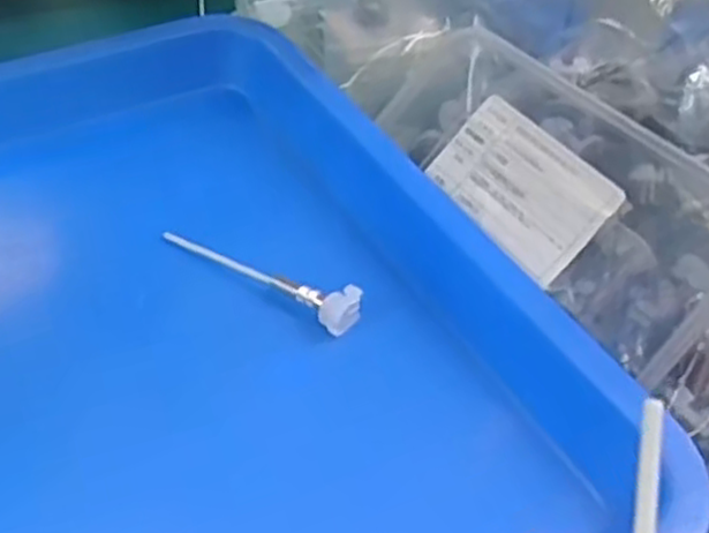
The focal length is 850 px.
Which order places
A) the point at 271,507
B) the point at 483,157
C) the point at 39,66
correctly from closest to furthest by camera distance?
the point at 271,507 < the point at 483,157 < the point at 39,66

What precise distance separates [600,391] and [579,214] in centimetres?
7.2

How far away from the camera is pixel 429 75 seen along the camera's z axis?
40.1 centimetres

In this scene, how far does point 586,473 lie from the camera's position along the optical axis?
11.62 inches

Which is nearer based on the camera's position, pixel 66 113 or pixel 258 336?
pixel 258 336

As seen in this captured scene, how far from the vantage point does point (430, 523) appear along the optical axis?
0.32m

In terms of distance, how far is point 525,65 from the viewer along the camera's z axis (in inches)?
14.42

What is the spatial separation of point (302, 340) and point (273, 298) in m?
0.02

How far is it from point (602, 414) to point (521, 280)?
59mm

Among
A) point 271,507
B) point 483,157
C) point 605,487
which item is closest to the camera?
point 605,487

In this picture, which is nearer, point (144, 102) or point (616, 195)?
point (616, 195)

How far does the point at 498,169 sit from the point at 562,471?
125 mm

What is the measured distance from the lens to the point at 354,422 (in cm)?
32.9

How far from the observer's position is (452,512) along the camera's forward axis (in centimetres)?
31.3

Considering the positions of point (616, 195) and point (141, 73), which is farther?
point (141, 73)

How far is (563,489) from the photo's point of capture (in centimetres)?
29.9

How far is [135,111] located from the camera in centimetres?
43.6

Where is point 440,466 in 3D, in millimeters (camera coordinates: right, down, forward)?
(32, 75, 319)

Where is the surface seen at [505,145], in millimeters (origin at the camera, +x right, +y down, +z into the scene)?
(63, -50, 355)

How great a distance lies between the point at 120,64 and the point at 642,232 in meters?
0.27

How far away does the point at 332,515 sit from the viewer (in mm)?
321

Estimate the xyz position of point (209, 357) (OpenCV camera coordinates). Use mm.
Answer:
(-57, 36, 334)

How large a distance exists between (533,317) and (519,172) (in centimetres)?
6.8
